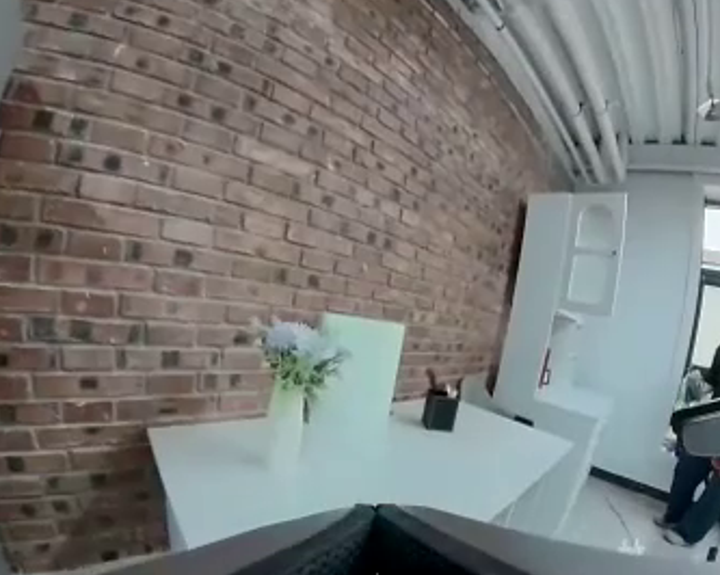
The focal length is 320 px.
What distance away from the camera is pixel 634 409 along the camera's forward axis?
219.3 cm

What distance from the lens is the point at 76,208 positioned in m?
0.555

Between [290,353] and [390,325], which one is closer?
[290,353]

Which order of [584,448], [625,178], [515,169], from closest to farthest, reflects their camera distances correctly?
1. [584,448]
2. [515,169]
3. [625,178]

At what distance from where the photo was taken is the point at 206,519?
0.400 m

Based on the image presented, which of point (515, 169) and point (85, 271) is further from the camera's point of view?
point (515, 169)

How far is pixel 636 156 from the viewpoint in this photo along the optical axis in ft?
8.158

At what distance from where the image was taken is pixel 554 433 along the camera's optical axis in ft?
4.937

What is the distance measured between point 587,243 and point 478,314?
760 millimetres

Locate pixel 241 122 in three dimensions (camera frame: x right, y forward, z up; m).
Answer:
(-0.295, 0.783, 0.423)

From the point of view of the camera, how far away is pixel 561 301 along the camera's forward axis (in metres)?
1.674

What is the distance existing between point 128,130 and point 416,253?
3.309 ft

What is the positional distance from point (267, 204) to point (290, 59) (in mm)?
427

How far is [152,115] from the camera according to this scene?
25.20 inches

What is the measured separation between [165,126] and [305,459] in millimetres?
819

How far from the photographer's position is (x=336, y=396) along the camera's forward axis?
2.934 ft

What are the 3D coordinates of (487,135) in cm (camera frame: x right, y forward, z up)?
(64.8, 160.8, 80.9)

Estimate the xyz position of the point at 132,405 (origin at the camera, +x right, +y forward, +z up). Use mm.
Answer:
(-532, 638, -254)

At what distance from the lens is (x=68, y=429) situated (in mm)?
534

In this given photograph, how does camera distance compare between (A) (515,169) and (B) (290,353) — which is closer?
(B) (290,353)

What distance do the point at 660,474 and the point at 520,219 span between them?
2.515 meters

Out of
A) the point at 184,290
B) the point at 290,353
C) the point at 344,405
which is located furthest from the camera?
the point at 344,405

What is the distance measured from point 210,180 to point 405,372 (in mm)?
997
